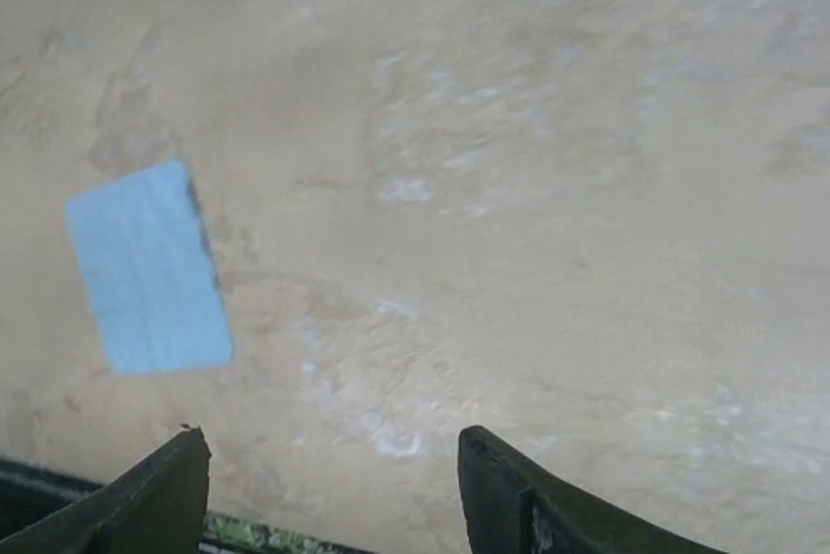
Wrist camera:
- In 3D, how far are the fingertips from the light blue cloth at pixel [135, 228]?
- About 0.359 m from the light blue cloth.
